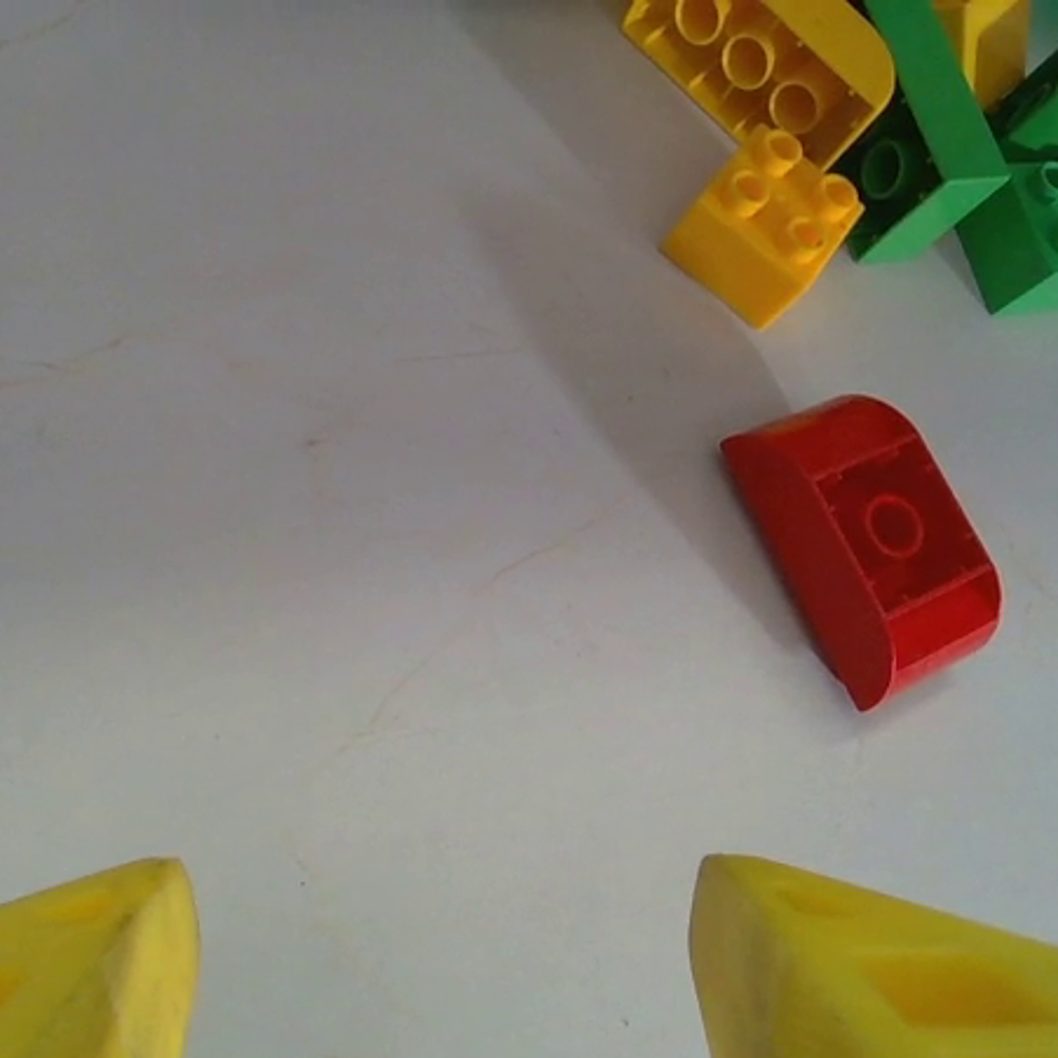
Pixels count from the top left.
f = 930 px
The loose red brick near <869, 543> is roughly thirty-nine millimetres across.
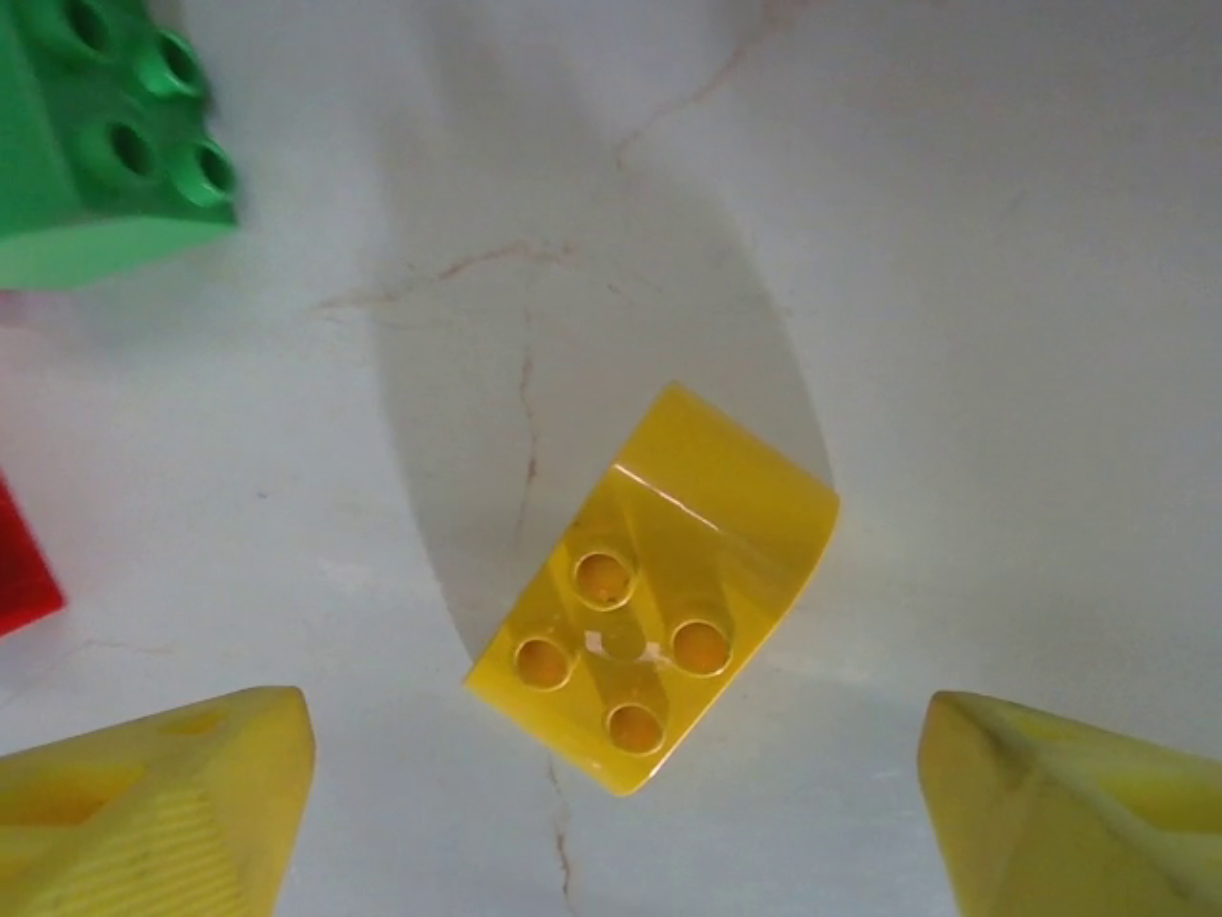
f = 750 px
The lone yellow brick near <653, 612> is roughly thirty-one millimetres across.
